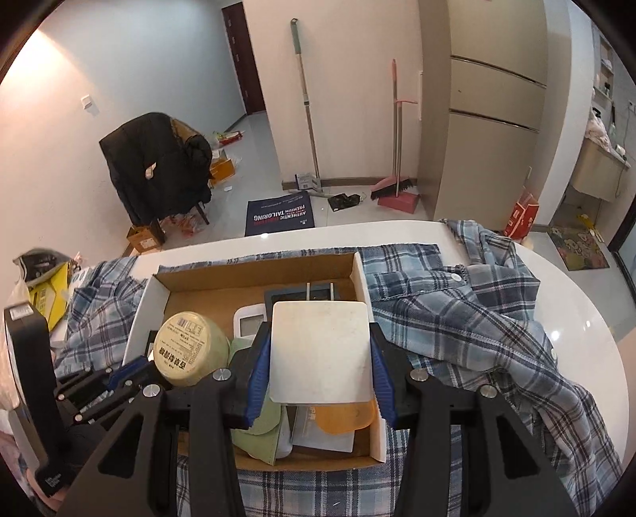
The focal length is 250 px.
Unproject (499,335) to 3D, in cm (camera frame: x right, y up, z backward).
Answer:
(15.3, -5.8, -15.6)

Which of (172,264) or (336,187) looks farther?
(336,187)

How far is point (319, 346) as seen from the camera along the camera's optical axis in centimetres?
10.1

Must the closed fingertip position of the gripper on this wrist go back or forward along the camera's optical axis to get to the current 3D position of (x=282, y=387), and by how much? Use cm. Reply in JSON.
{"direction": "back", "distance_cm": 3.6}

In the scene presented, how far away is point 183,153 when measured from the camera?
1.056 m

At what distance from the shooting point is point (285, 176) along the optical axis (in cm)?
163.7

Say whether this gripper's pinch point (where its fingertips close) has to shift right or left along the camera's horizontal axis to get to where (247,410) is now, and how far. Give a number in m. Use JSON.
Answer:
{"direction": "left", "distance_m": 0.023}

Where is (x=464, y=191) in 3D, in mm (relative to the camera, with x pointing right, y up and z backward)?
(738, 373, -1024)

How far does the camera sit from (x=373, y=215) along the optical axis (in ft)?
4.573

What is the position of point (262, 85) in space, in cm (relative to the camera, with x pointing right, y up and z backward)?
(-31.7, 105.2, -111.9)

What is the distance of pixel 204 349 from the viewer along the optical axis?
172mm

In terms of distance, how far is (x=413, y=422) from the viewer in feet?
0.199

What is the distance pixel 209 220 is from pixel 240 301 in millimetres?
1562

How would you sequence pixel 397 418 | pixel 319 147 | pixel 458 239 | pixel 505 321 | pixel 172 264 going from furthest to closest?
1. pixel 319 147
2. pixel 172 264
3. pixel 458 239
4. pixel 505 321
5. pixel 397 418

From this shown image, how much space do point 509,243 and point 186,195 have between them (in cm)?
143.4

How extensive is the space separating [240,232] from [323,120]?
855 millimetres

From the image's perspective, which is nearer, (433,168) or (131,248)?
(433,168)

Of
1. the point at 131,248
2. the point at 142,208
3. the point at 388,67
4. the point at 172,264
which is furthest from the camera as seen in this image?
the point at 131,248

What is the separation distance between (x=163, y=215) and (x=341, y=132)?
1.193 metres

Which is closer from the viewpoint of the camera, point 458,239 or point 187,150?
point 458,239

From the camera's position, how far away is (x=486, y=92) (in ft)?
2.023

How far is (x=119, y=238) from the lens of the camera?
142.3 cm

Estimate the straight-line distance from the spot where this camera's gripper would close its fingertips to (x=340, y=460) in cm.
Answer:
11.0

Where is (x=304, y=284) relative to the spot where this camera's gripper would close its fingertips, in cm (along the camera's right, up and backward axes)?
(-1.4, 1.7, -12.4)

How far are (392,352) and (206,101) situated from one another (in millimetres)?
3444

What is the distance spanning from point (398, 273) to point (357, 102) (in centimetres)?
131.7

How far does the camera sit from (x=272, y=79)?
3.561ft
